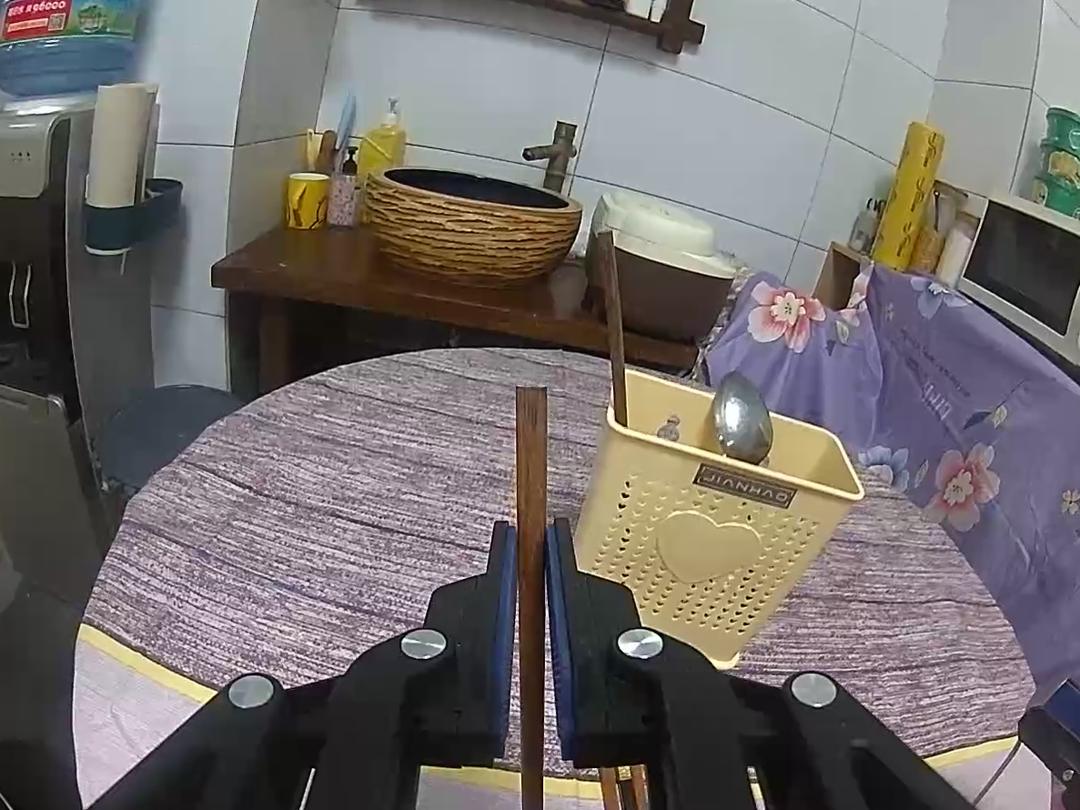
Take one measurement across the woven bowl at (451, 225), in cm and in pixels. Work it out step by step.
Physical span ~ 34.0 cm
Edge pixels: (366, 208), (568, 248)
Span in pixels = sqrt((568 - 366)**2 + (248 - 208)**2) = 206 px
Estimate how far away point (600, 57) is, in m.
1.050
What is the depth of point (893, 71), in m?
1.037
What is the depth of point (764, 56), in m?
1.042
